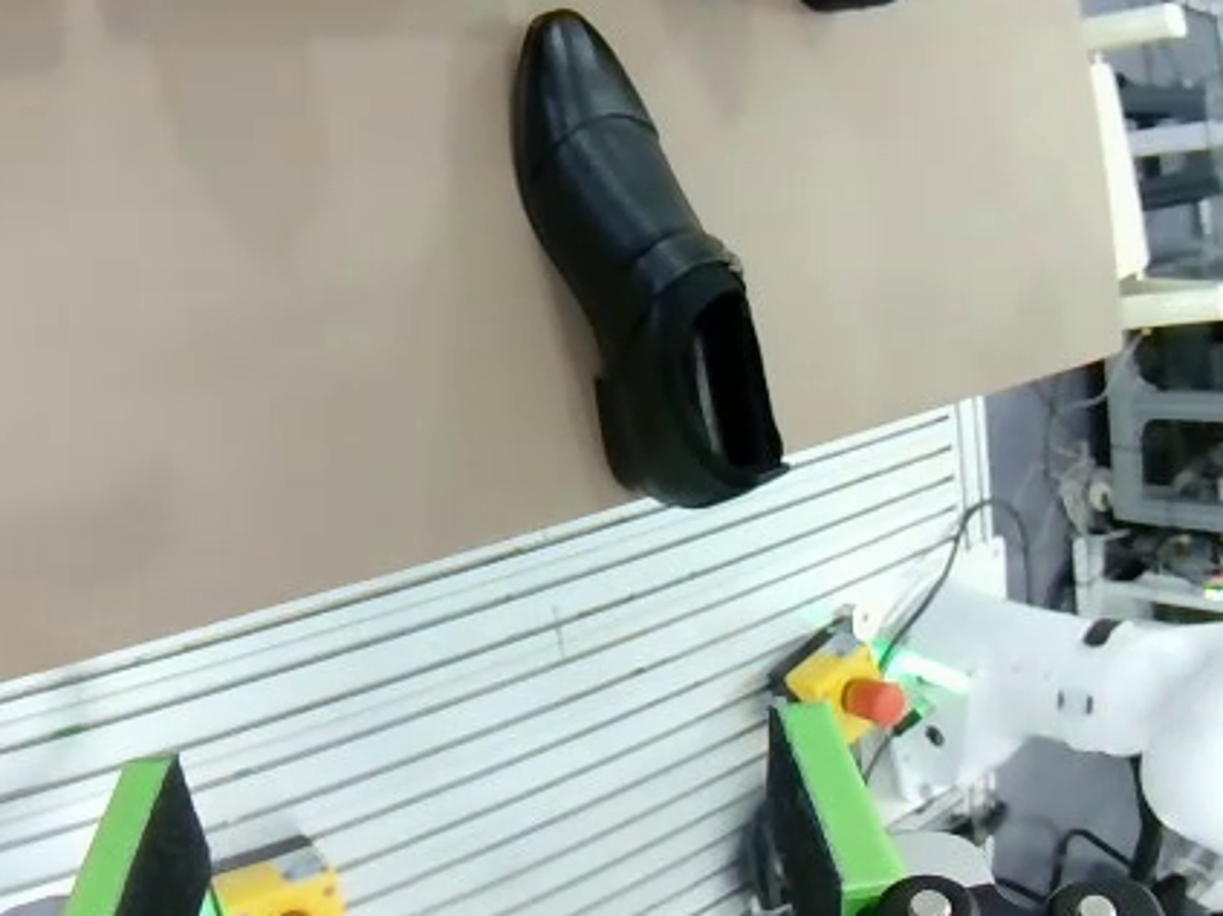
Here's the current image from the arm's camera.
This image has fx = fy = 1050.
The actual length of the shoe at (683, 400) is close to 27.2 cm.
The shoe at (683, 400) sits 51.1 cm from the camera.
